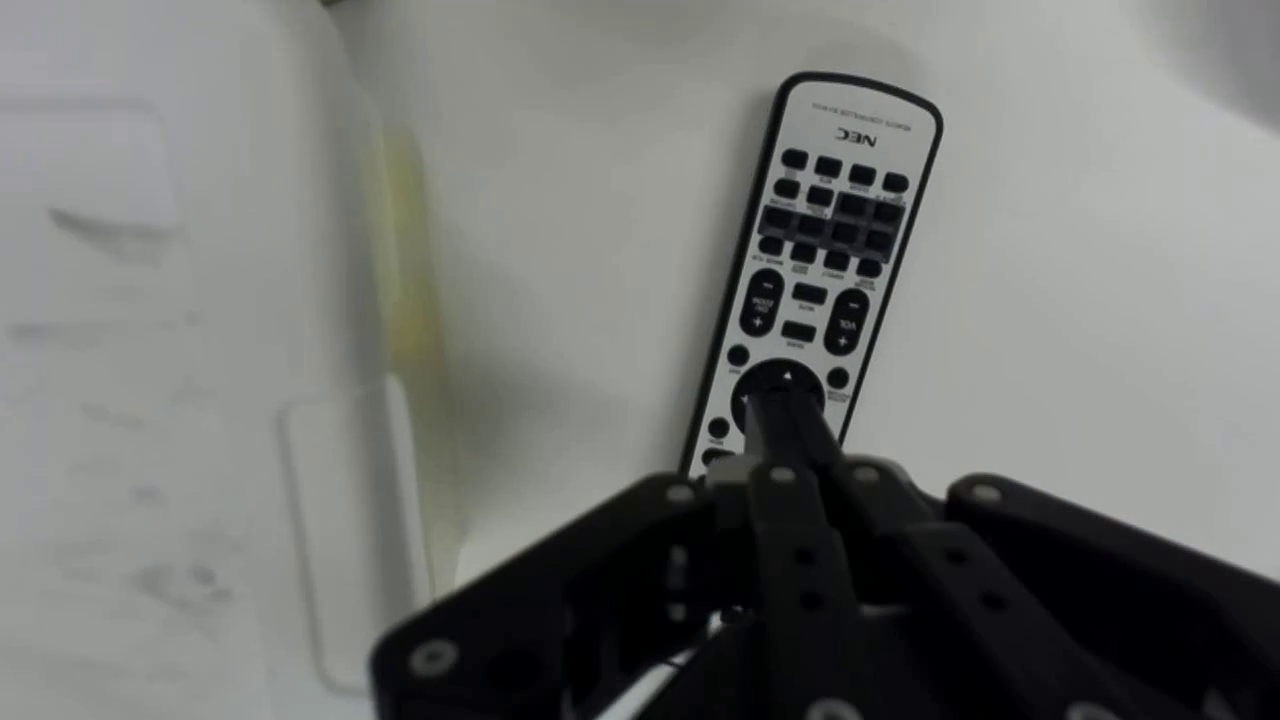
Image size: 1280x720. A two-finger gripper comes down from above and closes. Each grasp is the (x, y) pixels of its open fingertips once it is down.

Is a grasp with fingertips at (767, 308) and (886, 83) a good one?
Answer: No

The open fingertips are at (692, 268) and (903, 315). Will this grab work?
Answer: Yes

